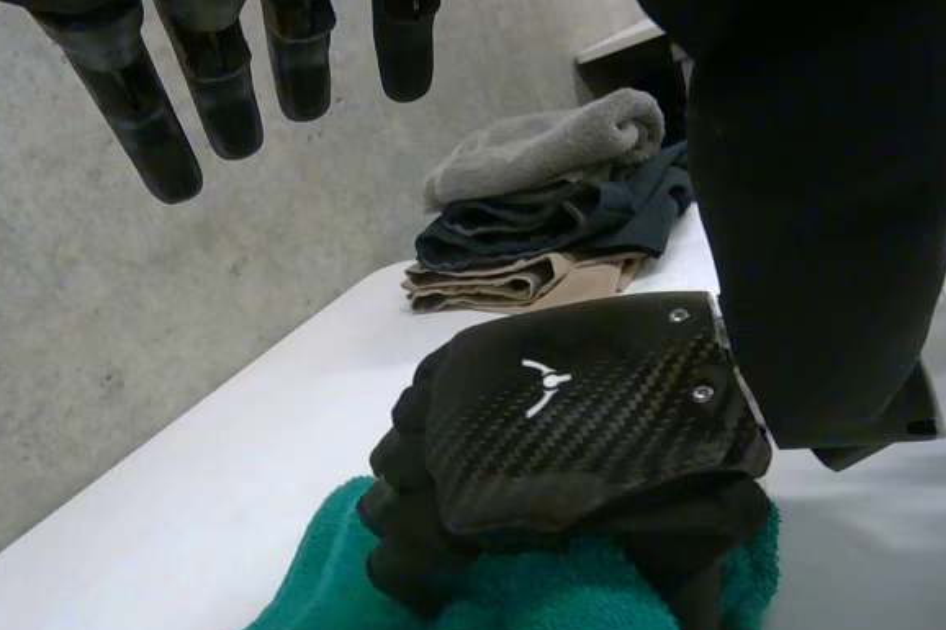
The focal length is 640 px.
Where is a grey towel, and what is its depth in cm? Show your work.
Location: (518, 154)
Edges: (430, 174), (662, 118)
Size in the image = √((662 - 430)² + (174 - 118)²) = 239 px
Physical size ≈ 22.0 cm
Distance = focal length × physical size / size in the image = 640 × 22.0 / 239 = 58.9 cm
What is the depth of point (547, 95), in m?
1.487
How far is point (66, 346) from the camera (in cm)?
61.3
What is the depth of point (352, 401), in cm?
55.4
